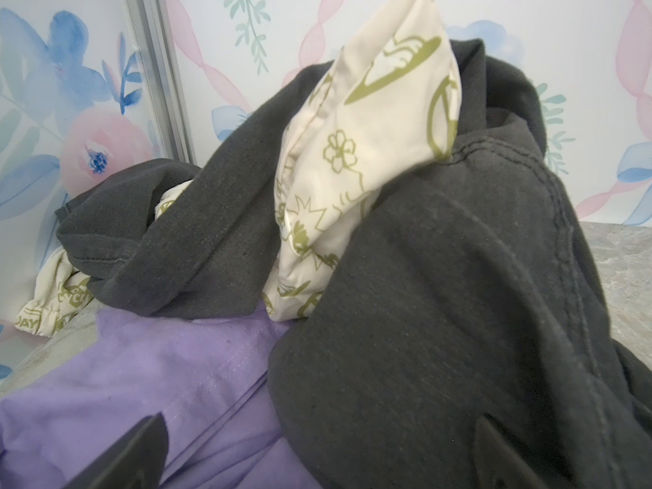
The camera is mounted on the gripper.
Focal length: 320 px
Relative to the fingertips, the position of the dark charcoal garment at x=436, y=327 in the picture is higher.
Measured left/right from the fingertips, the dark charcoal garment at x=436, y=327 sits 4 cm right.
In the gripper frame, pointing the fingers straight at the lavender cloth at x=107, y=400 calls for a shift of 11 cm left and 6 cm down.
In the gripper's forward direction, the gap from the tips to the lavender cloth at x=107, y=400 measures 6 cm.
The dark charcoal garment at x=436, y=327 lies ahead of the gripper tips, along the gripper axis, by 2 cm.
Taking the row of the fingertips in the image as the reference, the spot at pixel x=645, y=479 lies below it.
